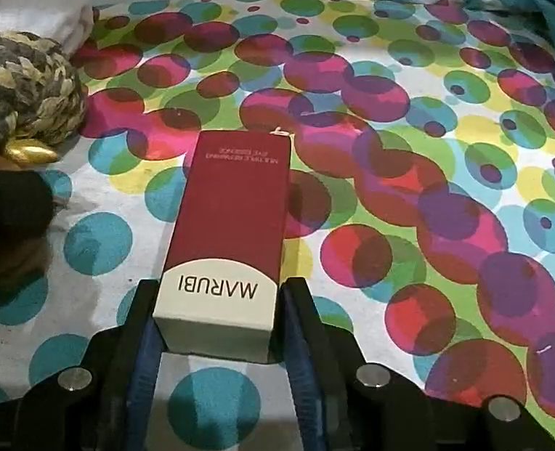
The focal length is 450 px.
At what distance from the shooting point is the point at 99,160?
0.16 meters

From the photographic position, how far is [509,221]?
148mm

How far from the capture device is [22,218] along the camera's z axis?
0.10 meters

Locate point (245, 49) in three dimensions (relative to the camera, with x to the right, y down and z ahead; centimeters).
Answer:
(-1.4, -8.3, 19.9)

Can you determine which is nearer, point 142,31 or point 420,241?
point 420,241

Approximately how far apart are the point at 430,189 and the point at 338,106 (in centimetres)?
5.2

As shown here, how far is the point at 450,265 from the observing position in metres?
0.14

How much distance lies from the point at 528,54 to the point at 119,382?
0.25 m

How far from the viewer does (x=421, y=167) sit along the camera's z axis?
160 millimetres

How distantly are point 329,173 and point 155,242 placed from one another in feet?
0.21

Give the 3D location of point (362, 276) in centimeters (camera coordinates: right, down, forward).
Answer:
(2.6, 1.6, 13.6)

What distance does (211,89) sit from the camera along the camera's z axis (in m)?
0.18

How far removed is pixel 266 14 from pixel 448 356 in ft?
0.61

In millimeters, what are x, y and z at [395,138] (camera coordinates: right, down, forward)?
(47, -33, 168)

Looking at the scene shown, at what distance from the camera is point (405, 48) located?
0.20m

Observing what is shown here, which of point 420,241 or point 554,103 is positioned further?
point 554,103

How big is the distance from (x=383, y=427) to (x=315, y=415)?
13 millimetres

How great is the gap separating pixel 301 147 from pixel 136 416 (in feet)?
0.37

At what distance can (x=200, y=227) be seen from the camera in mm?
110

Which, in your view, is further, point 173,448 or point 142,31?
point 142,31

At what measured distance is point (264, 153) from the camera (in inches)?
4.91

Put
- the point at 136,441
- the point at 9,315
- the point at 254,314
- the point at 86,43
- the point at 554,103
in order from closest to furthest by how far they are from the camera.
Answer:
the point at 136,441, the point at 254,314, the point at 9,315, the point at 554,103, the point at 86,43

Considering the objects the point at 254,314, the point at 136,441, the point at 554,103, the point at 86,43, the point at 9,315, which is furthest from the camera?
the point at 86,43
